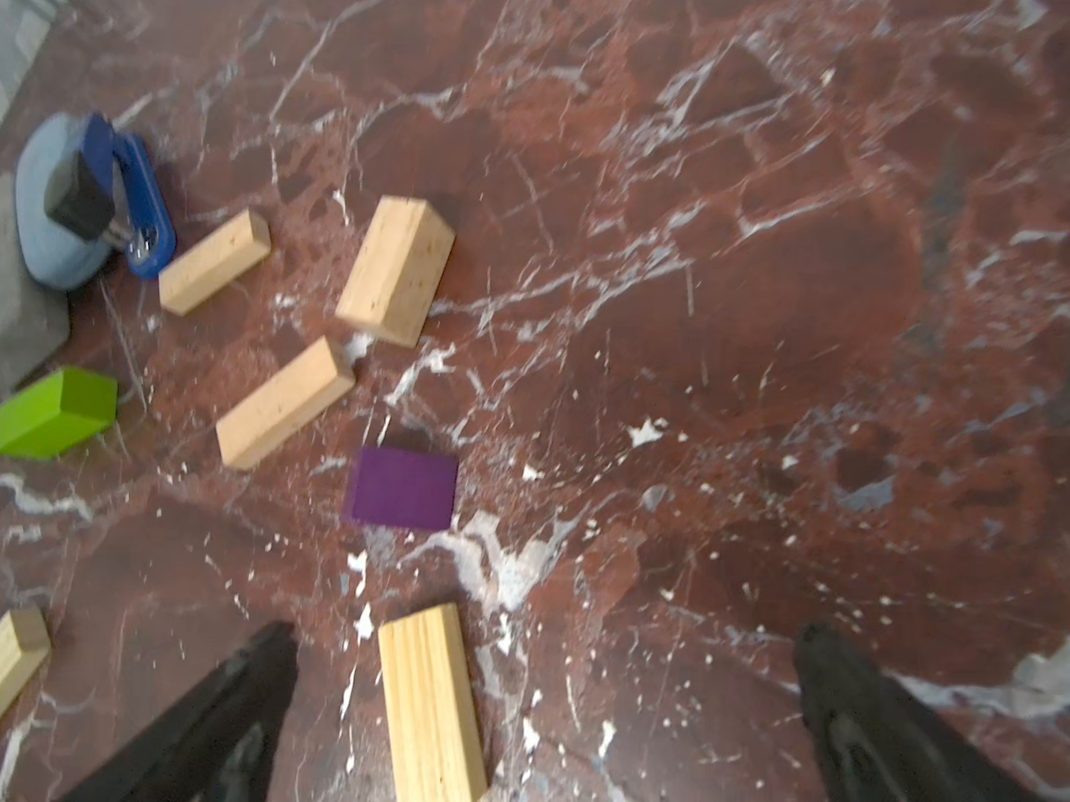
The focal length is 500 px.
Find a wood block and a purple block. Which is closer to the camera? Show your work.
Wood block: pixel (437, 756), depth ~ 17.9 cm
Purple block: pixel (402, 483), depth ~ 21.3 cm
Depths: 17.9 < 21.3
Closer to the camera: wood block
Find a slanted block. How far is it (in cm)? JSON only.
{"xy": [10, 655], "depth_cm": 26.7}
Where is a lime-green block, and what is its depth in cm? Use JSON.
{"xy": [65, 409], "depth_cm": 29.5}
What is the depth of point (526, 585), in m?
0.20
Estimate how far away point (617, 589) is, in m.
0.19
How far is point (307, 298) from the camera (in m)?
0.29
